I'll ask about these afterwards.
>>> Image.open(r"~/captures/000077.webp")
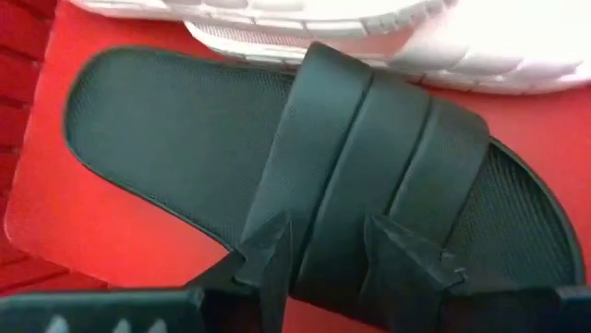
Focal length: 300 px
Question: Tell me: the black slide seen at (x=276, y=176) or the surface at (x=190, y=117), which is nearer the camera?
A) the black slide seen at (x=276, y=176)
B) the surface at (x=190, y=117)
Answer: A)

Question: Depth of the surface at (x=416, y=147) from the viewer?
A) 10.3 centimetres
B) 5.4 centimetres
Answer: A)

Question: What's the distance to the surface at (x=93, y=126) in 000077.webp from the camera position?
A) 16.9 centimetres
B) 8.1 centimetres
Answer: A)

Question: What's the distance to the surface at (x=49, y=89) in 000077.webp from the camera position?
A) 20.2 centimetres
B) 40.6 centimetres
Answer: A)

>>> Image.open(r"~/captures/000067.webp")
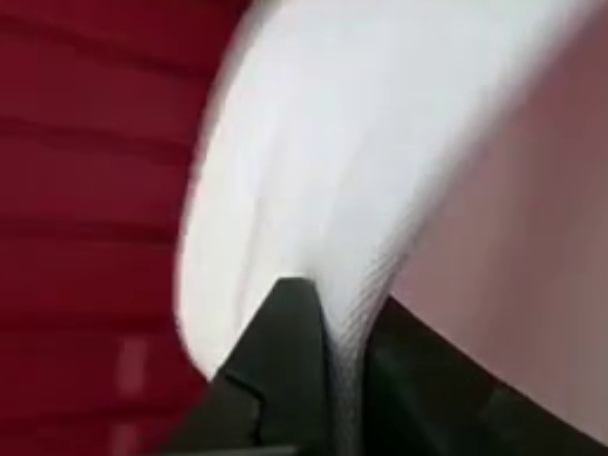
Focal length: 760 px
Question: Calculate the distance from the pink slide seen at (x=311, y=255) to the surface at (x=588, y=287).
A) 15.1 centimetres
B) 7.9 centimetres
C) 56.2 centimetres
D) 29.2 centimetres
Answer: B)

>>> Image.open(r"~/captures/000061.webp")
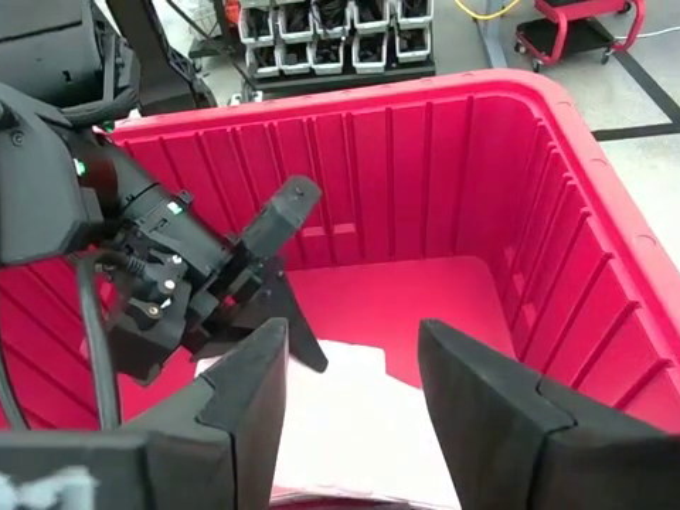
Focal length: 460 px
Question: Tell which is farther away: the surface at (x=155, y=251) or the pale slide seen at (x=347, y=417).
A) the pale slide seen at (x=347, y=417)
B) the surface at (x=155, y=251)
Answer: A)

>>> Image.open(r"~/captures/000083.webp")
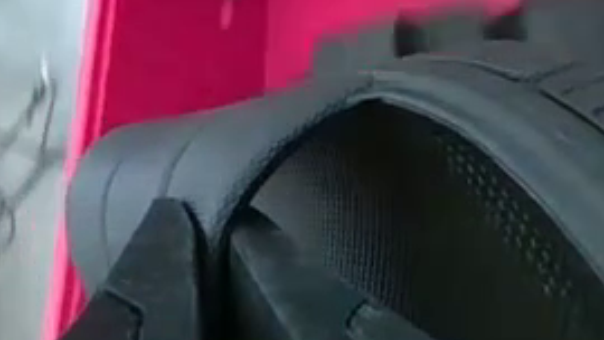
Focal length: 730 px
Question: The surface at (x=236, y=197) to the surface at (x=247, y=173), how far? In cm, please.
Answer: 0.4 centimetres

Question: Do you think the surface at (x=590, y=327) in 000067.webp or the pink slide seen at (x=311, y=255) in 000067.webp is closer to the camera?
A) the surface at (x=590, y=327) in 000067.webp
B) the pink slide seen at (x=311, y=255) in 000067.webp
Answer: B)

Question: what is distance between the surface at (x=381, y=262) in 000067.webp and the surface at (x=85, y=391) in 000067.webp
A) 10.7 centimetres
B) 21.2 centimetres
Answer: B)

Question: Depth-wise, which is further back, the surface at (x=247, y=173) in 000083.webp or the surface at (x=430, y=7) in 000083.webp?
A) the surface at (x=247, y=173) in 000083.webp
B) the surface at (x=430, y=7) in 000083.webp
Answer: B)

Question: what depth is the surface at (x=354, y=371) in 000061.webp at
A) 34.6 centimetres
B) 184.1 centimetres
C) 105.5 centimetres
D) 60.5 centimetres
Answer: A)

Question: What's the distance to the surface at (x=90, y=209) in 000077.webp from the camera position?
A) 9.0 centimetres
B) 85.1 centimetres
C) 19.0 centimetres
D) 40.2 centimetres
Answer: C)

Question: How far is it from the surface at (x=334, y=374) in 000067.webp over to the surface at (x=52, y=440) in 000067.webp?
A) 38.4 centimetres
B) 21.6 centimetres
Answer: B)

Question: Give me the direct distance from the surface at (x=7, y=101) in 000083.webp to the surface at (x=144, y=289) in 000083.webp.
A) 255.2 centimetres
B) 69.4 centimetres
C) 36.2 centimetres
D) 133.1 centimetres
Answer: A)

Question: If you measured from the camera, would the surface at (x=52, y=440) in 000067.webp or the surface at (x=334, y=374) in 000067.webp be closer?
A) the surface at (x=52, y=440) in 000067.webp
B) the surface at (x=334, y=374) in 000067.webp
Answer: B)

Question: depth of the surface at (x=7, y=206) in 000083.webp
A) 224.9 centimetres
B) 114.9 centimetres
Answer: A)

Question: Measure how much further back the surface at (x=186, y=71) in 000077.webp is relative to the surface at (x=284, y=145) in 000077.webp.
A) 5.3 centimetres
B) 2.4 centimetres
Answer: A)

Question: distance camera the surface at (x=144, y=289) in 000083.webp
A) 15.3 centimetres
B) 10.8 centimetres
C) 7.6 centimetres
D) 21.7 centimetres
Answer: C)

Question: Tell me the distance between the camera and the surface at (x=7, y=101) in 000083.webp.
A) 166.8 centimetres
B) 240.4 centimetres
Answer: B)

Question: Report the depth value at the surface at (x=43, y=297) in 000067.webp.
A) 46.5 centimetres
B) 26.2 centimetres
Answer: B)

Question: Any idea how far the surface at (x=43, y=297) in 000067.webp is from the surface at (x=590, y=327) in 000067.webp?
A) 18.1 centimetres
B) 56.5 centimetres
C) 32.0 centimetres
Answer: A)

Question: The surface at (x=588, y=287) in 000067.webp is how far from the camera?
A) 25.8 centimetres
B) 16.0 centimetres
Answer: B)

